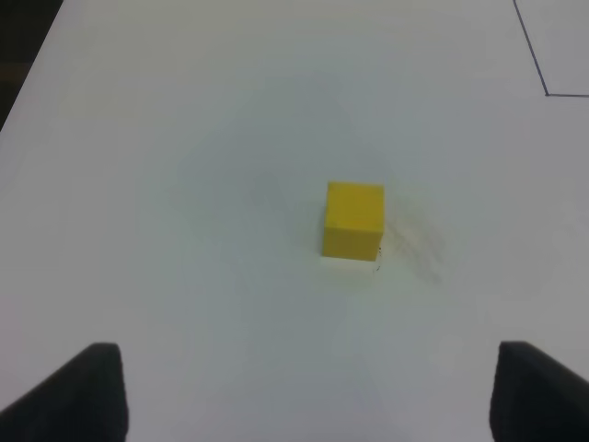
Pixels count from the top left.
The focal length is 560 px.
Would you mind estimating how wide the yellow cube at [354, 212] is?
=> 0.040m
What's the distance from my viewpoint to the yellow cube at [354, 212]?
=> 0.378m
